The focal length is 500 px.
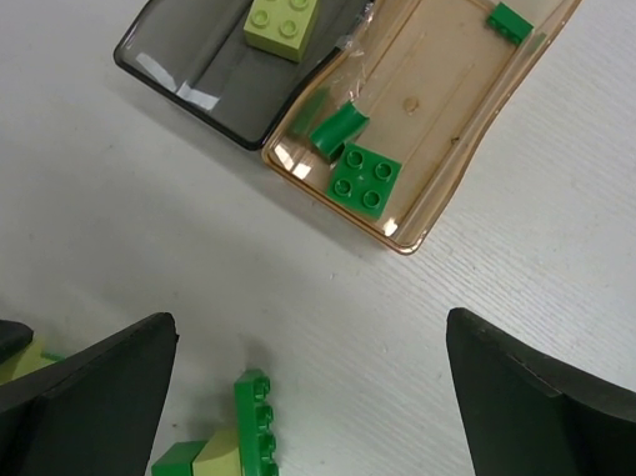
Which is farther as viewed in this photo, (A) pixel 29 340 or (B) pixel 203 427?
(B) pixel 203 427

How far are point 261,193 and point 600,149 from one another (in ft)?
0.632

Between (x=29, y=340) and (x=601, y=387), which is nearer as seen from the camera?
(x=601, y=387)

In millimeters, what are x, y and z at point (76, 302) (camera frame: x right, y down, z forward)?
(-137, 37, 280)

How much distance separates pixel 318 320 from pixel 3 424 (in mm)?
210

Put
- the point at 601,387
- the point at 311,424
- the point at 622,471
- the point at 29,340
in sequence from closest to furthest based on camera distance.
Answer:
the point at 622,471 < the point at 601,387 < the point at 29,340 < the point at 311,424

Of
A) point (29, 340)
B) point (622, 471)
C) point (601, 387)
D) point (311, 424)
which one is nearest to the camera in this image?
point (622, 471)

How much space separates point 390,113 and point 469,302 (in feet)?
0.377

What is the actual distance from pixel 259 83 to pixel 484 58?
12.8 centimetres

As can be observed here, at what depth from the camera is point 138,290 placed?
0.279 meters

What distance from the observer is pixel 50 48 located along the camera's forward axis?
11.39 inches

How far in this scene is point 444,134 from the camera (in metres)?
0.277

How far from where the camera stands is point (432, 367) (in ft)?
0.890

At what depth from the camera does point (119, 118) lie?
28.5 centimetres

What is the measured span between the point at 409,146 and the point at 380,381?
0.132m

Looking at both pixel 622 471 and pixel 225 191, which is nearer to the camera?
pixel 622 471

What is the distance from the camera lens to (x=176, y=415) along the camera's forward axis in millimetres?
274

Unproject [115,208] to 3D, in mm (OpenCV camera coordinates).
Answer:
(-115, -17, 282)

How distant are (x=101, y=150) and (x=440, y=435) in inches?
9.83

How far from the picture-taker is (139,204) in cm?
28.2

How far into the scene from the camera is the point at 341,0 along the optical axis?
0.284 meters

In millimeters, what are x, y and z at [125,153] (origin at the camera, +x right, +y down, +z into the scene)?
(-110, -48, 284)

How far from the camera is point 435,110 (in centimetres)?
27.8
